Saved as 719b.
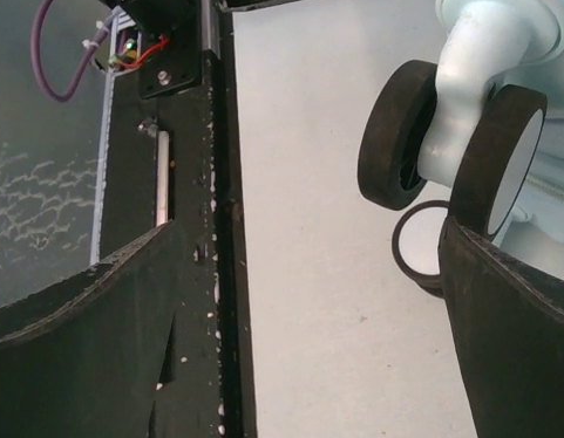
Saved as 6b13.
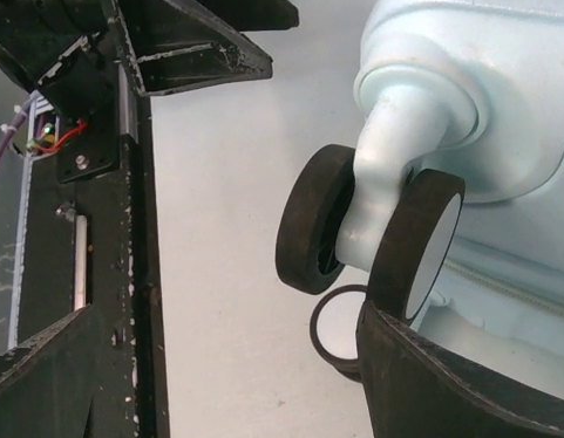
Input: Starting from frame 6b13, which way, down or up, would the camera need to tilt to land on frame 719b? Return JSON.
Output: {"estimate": "down"}
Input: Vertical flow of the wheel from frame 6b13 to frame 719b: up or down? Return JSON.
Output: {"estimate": "up"}
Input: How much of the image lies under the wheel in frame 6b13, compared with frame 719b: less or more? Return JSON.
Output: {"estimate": "less"}
